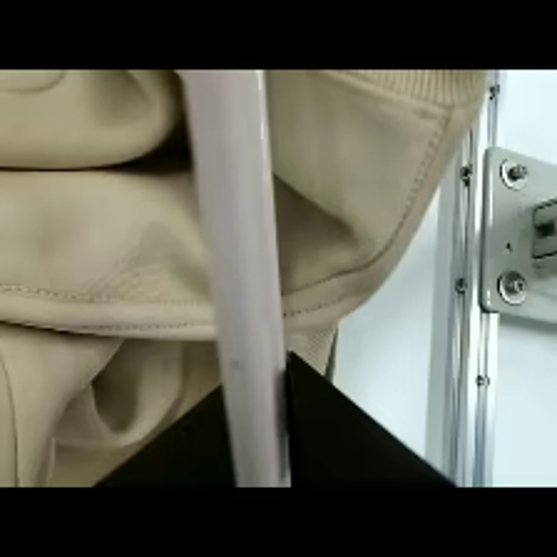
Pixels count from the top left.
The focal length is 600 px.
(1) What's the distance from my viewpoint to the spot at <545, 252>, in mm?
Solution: 339 millimeters.
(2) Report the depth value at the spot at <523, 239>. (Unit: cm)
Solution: 34.6 centimeters.
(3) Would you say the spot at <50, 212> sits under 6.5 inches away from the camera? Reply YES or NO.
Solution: NO.
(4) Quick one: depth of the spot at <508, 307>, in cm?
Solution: 33.7 centimeters.
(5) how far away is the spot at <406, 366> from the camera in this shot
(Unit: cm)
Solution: 33.2 centimeters.
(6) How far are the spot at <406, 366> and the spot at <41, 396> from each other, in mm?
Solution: 203 millimeters.
